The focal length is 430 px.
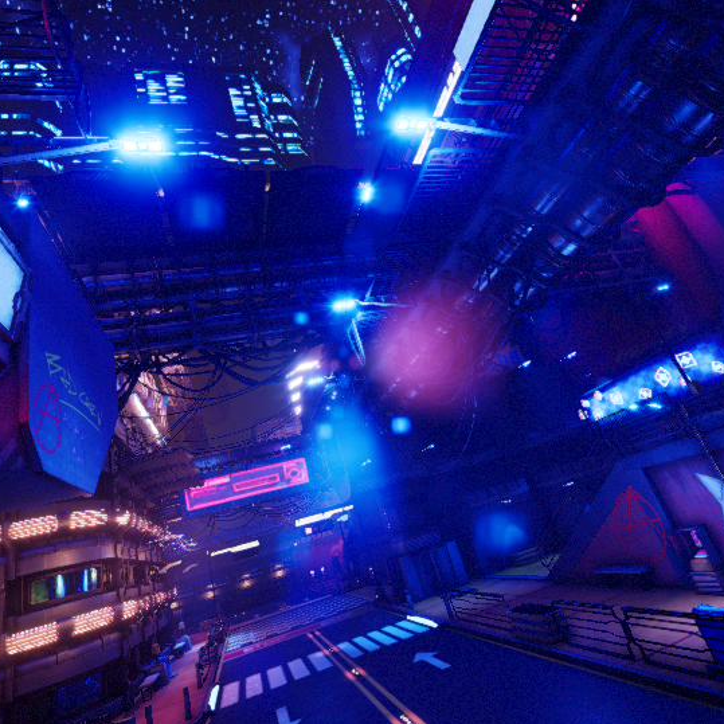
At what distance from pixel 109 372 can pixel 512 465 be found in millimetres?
28156

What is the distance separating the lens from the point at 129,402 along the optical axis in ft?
92.9

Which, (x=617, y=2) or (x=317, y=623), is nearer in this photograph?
(x=617, y=2)

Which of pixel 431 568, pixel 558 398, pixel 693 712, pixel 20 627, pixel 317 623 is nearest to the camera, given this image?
pixel 693 712

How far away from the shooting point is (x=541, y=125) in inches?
405

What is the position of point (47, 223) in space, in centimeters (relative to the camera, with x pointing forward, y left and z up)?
(1160, 876, 384)

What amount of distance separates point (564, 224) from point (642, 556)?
13.4m

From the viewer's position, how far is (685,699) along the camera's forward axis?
365 inches

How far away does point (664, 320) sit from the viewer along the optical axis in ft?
94.8

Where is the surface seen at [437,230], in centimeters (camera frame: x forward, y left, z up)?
(1332, -228, 403)

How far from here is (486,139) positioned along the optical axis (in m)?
42.4

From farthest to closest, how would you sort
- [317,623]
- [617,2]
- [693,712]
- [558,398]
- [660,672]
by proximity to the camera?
[558,398] → [317,623] → [660,672] → [693,712] → [617,2]

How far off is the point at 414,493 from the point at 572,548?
11.5m

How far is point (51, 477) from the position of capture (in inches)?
336

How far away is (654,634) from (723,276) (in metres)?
22.8

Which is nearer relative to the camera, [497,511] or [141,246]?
[141,246]

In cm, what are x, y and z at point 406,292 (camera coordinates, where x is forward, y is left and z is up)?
(1635, -164, 263)

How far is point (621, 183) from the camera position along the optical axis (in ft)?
35.8

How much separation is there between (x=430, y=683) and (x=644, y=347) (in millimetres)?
26393

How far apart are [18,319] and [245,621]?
4589 centimetres

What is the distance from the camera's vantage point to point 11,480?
26.8 feet

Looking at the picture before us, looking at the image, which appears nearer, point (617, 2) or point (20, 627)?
point (617, 2)

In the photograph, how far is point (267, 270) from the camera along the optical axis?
826 inches
